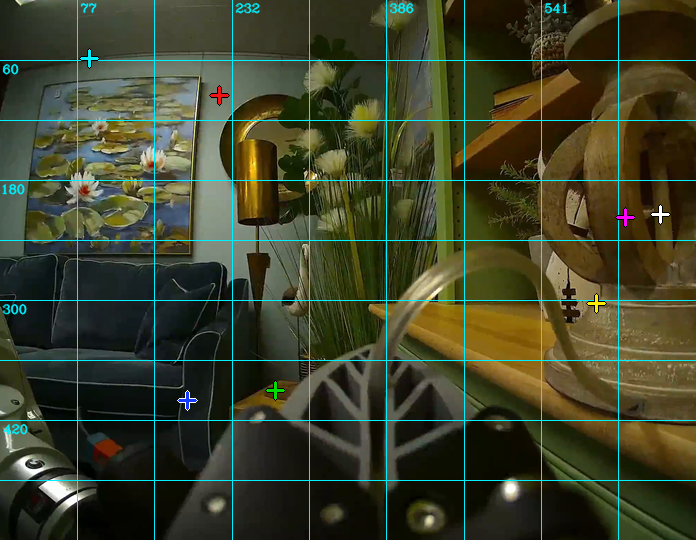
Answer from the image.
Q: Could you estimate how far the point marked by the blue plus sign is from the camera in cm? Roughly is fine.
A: 121 cm
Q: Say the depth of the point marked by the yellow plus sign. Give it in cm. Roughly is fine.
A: 18 cm
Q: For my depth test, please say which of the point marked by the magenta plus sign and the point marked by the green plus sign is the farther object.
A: The point marked by the green plus sign
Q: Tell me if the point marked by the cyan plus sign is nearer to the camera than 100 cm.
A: No
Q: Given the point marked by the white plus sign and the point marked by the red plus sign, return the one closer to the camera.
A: The point marked by the white plus sign
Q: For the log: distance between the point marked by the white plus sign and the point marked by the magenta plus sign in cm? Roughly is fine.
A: 6 cm
